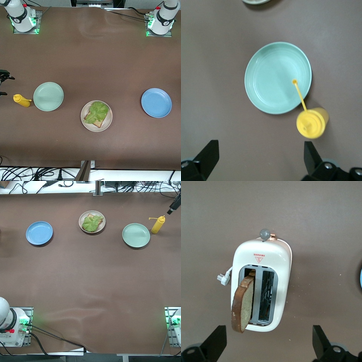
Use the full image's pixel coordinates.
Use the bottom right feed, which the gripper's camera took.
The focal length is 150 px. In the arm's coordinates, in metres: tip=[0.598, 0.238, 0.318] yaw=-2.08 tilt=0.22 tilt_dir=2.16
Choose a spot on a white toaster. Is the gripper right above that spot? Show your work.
White toaster: at (281, 257)
Where the gripper would land: (281, 279)
Error right in the image ~ 0.000 m
Error up in the image ~ 0.051 m
Image right, in the arm's axes = (cos(yaw), sin(yaw)) = (cos(-2.08), sin(-2.08)) = (-0.487, -0.873)
Image up, in the arm's axes = (-sin(yaw), cos(yaw)) = (0.873, -0.487)
Move = error right * image right + error up * image up = 0.000 * (-0.487, -0.873) + 0.051 * (0.873, -0.487) = (0.045, -0.025) m
Target = tip + move = (0.598, 0.238) + (0.045, -0.025) = (0.643, 0.213) m
Distance to move = sqrt(0.045**2 + (-0.025)**2) = 0.051 m
Lined up (within 0.02 m)? 0.051 >= 0.02, so no
